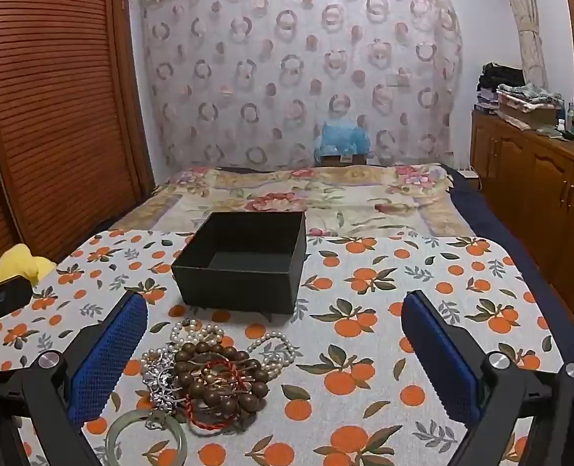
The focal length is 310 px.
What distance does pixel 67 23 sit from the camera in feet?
2.513

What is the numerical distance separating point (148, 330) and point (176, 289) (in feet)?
0.246

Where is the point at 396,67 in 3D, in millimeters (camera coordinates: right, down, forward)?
(757, -1104, 1810)

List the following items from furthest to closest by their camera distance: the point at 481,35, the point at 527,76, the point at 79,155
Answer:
the point at 481,35 → the point at 527,76 → the point at 79,155

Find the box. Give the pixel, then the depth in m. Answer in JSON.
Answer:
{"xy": [244, 259], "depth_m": 0.416}

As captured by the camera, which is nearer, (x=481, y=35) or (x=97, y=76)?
(x=97, y=76)

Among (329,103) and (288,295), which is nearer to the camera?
(288,295)

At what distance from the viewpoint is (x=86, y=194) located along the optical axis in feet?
3.430

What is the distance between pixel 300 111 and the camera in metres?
2.068

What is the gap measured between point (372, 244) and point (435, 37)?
2.019m

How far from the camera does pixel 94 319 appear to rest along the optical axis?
12.59 inches

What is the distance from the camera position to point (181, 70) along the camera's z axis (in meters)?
1.986

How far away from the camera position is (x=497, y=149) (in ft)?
5.214

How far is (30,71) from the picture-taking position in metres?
0.662

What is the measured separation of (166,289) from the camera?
371mm

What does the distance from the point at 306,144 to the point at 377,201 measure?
1.129 metres

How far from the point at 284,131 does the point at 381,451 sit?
2.157m

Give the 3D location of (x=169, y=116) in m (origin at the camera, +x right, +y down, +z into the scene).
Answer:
(-0.913, -0.892, 2.174)
